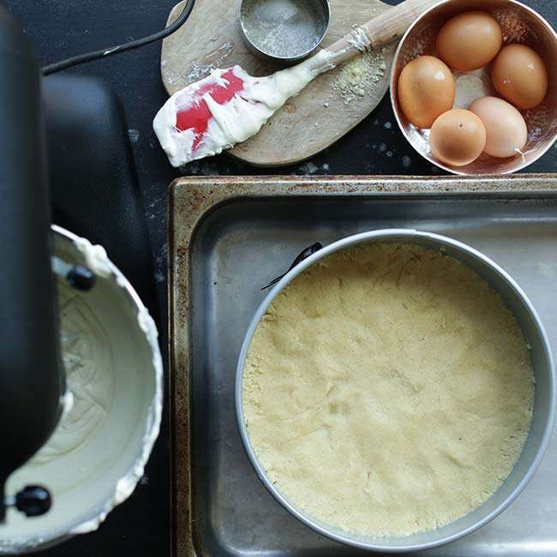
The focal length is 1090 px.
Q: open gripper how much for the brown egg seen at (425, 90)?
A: Around 46 millimetres across.
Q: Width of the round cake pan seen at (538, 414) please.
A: 229 millimetres wide.
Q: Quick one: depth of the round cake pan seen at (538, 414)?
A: Maybe 802 millimetres.
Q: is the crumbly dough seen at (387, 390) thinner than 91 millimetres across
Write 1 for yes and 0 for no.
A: 0
